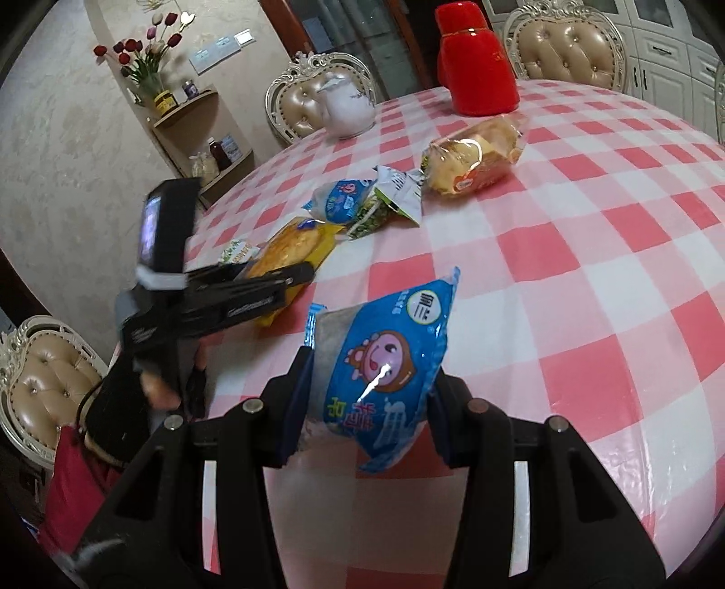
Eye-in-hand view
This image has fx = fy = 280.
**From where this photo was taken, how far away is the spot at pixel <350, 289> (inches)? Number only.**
9.0

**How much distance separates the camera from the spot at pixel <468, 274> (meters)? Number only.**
0.188

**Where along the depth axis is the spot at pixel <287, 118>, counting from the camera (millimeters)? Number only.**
1066

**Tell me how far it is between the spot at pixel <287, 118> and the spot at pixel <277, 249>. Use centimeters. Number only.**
110.7

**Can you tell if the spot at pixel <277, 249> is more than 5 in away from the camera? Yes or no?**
yes

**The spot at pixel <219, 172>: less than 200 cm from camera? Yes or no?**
yes

